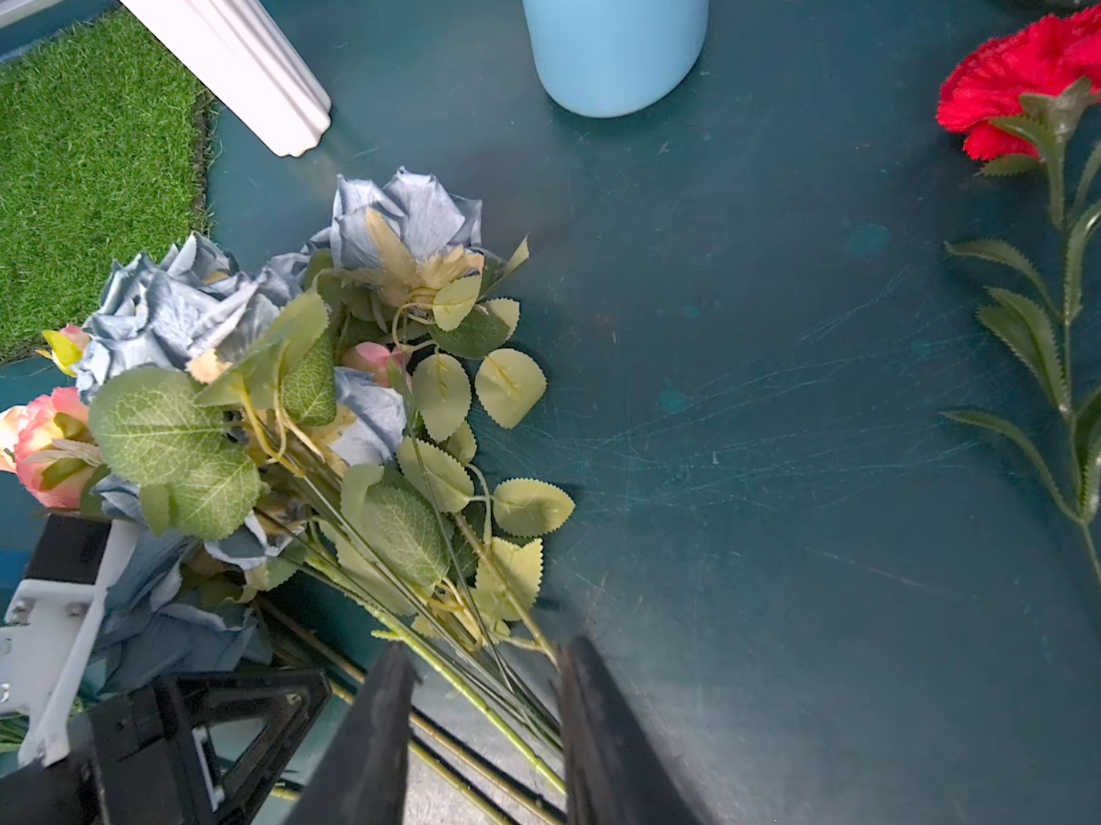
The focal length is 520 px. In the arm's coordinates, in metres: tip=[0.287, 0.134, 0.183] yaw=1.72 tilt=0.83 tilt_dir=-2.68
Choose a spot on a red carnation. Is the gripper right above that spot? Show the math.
Red carnation: pixel (1069, 45)
Where the gripper would land: (590, 613)
Error right in the picture ≈ 0.202 m
Error up in the picture ≈ 0.198 m
Picture right, in the arm's axes = (cos(yaw), sin(yaw)) = (cos(1.72), sin(1.72)) = (-0.149, 0.989)
Picture up, in the arm's axes = (-sin(yaw), cos(yaw)) = (-0.989, -0.149)
Move = error right × picture right + error up × picture up = 0.202 × (-0.149, 0.989) + 0.198 × (-0.989, -0.149) = (-0.226, 0.170) m
Goal = tip + move = (0.287, 0.134) + (-0.226, 0.170) = (0.061, 0.304) m
Distance to move = √((-0.226)² + 0.170²) = 0.283 m
Lined up (within 0.02 m)? 0.283 ≥ 0.02, so no
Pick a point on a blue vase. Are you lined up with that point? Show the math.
Blue vase: pixel (616, 3)
Where the gripper would land: (590, 613)
Error right in the picture ≈ 0.037 m
Error up in the picture ≈ 0.254 m
Picture right, in the arm's axes = (cos(yaw), sin(yaw)) = (cos(1.72), sin(1.72)) = (-0.149, 0.989)
Picture up, in the arm's axes = (-sin(yaw), cos(yaw)) = (-0.989, -0.149)
Move = error right × picture right + error up × picture up = 0.037 × (-0.149, 0.989) + 0.254 × (-0.989, -0.149) = (-0.257, -0.001) m
Goal = tip + move = (0.287, 0.134) + (-0.257, -0.001) = (0.030, 0.133) m
Distance to move = √((-0.257)² + (-0.001)²) = 0.257 m
Lined up (within 0.02 m)? 0.257 ≥ 0.02, so no
